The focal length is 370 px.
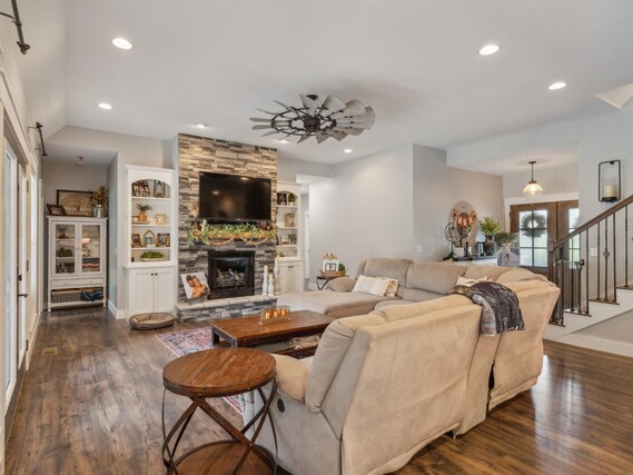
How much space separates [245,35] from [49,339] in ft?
14.5

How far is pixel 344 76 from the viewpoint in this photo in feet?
12.6

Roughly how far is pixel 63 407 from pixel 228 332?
4.52 ft

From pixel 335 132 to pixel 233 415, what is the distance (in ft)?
10.1

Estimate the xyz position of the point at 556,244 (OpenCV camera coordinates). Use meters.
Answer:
(3.11, 0.09, 4.91)

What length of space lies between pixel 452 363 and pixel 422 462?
62cm

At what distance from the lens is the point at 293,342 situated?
3762 mm

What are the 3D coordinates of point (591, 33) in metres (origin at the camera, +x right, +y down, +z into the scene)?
(2.25, -1.67, 3.11)

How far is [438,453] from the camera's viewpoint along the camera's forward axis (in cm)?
233

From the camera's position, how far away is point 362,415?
5.99 feet

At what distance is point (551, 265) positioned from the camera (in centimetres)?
513

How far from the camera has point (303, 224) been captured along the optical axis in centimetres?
1111

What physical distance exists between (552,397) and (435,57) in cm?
316

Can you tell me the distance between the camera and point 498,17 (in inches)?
112

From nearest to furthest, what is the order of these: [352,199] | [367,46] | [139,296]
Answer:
[367,46]
[139,296]
[352,199]

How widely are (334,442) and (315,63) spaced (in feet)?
10.5

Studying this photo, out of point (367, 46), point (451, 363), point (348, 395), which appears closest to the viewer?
point (348, 395)

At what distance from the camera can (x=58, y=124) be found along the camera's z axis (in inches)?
201

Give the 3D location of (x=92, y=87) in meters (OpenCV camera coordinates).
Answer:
(-2.52, -1.69, 4.08)

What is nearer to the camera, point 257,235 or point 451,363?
point 451,363

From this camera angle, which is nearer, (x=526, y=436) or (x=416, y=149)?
(x=526, y=436)

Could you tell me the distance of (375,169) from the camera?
7244 mm

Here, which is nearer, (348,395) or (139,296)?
(348,395)
